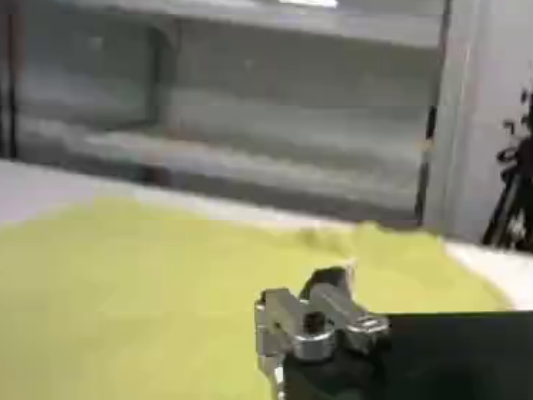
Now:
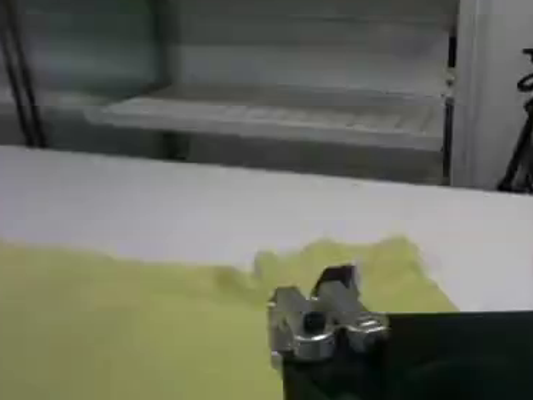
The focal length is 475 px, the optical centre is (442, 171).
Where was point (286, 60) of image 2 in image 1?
[275, 112]
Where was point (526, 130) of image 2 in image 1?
[502, 199]
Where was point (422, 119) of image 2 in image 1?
[399, 179]
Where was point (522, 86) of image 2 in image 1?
[501, 157]
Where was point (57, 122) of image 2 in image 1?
[34, 145]
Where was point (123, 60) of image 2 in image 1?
[115, 95]
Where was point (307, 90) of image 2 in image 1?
[292, 142]
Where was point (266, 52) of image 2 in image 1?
[257, 102]
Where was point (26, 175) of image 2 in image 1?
out of view
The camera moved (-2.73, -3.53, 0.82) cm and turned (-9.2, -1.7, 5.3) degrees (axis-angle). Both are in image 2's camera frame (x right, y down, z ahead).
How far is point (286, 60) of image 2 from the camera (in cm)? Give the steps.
Match in image 1: (275, 112)
Lens distortion: small
With the camera's turn undone = (275, 112) rotated by (9.2, 1.7, -5.3) degrees = (277, 49)
Shift in y = 49 - 60 = -11 px
Pixels from centre = 49 - 171 = -122 px
Depth = (focal length * move down - pixels from centre * move ahead) / shift = (475 * (-3.53) - (-122) * 0.82) / (-11) = (-1676.75 - (-100.04)) / (-11) = -1576.71 / (-11) = 143.3 cm
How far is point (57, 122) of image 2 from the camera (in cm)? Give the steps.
Match in image 1: (34, 145)
Lens distortion: too large to triangulate
Depth by eye ≈ 111.7 cm
